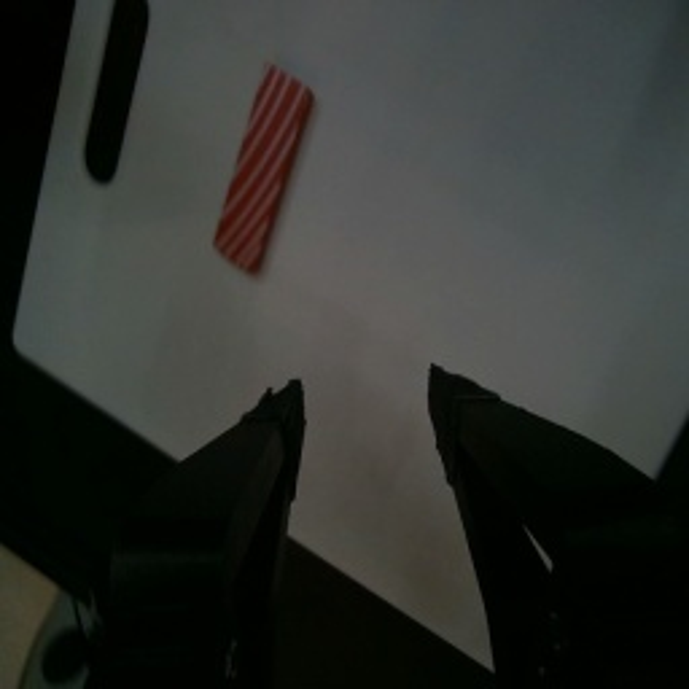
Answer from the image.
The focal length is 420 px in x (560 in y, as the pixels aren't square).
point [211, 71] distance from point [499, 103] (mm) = 154
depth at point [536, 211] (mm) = 213
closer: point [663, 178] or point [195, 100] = point [663, 178]
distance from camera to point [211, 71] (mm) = 230
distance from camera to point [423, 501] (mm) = 244
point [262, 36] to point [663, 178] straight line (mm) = 209
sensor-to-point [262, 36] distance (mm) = 224
